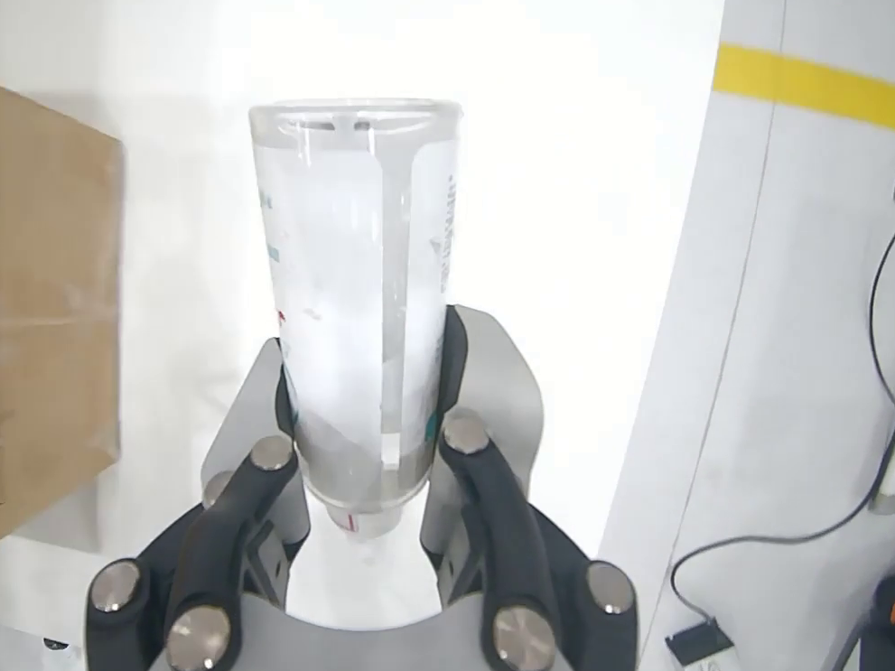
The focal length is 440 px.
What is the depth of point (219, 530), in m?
0.072
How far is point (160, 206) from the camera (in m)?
0.299
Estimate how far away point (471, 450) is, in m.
0.081
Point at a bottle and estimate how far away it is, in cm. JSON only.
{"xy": [359, 272], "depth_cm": 7.9}
